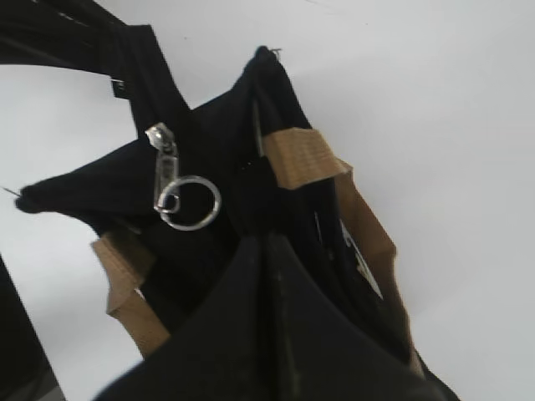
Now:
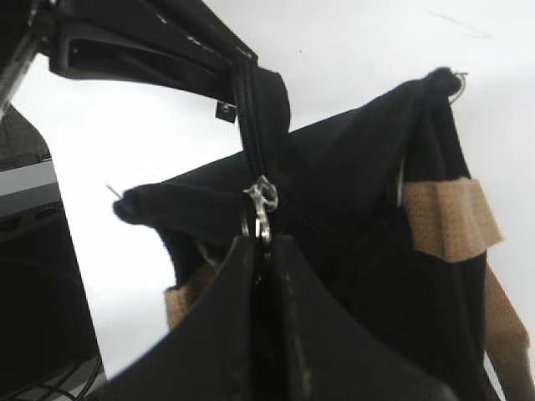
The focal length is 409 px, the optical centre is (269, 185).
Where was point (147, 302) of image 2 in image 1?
[79, 289]
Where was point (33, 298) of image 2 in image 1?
out of view
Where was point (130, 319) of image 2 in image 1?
[64, 309]
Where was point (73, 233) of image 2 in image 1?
out of view
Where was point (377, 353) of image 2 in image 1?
on the gripper
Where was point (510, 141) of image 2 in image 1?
[378, 103]
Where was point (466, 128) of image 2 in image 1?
[343, 96]
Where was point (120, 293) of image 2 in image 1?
[51, 286]
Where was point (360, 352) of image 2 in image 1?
on the gripper
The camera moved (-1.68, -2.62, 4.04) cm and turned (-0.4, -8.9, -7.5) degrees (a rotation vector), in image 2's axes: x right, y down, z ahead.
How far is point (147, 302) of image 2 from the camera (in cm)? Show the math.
Same point in image 1: (79, 289)
Lens distortion: small
With the camera's turn undone = (79, 289) rotated by (0.4, 8.9, 7.5) degrees = (141, 260)
Disparity in y = 260 − 302 = -42 px
Pixels from centre = 260 − 185 = 75 px
Depth = (focal length × move down − pixels from centre × move ahead) ÷ disparity = (409 × (-2.62) − 75 × 4.04) ÷ (-42) = (-1071.58 − 303) ÷ (-42) = -1374.58 ÷ (-42) = 32.7 cm
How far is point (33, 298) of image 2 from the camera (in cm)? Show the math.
Same point in image 1: out of view, so can't triangulate
Depth ≈ 57.2 cm
